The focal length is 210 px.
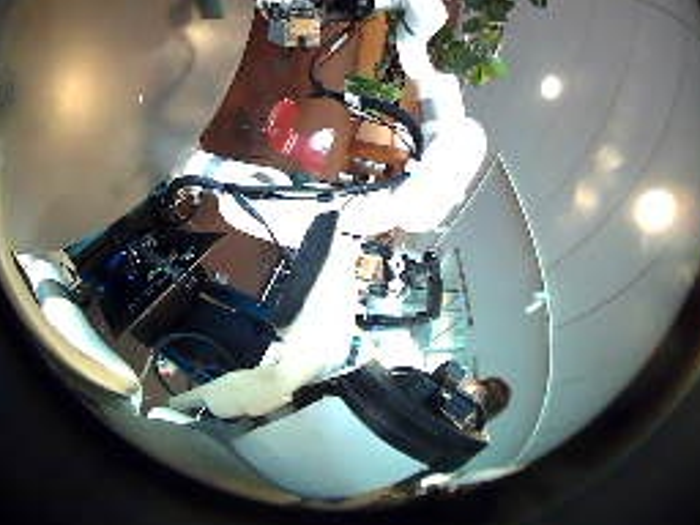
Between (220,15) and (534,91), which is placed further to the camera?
(534,91)

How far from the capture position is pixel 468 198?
3.21 metres

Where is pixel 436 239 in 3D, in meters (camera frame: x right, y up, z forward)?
(1.806, 0.369, 4.439)

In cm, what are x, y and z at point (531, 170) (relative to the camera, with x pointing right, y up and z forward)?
(206.8, 69.3, 176.0)

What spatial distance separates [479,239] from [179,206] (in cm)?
335.5

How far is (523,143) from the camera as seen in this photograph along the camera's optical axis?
5.913 feet

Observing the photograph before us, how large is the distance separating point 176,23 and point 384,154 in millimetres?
8529

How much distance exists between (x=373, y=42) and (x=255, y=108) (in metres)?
5.10

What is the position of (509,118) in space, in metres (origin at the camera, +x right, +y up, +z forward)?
(2.306, 1.593, 1.947)

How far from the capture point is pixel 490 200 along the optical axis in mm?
2616

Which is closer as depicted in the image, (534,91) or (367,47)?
(534,91)

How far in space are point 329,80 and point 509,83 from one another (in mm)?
3180

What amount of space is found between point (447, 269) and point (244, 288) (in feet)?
10.55

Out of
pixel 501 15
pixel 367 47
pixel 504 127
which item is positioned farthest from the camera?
pixel 367 47

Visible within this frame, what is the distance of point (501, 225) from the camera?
7.823 ft

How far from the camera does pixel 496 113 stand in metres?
2.21

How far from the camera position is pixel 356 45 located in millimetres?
3302

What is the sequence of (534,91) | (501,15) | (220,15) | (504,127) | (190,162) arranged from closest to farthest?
(220,15)
(190,162)
(501,15)
(534,91)
(504,127)

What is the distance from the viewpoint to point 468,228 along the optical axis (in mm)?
3214

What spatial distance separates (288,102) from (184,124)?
1295 millimetres

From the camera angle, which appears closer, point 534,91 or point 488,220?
point 534,91

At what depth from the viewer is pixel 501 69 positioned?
0.96 metres

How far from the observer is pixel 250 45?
85.1cm
